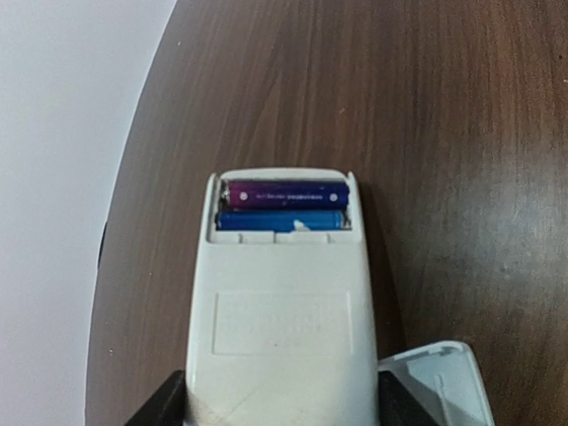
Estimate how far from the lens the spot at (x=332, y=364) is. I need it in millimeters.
Roughly 83 mm.
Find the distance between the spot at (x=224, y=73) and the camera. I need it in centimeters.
Roughly 26 cm from the viewpoint.
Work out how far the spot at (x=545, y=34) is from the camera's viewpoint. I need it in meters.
0.08 m.
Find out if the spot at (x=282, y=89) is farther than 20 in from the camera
No.
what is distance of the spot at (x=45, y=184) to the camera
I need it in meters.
Looks like 0.46 m.
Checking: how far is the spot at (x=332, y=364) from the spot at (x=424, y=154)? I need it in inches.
It's about 3 in.
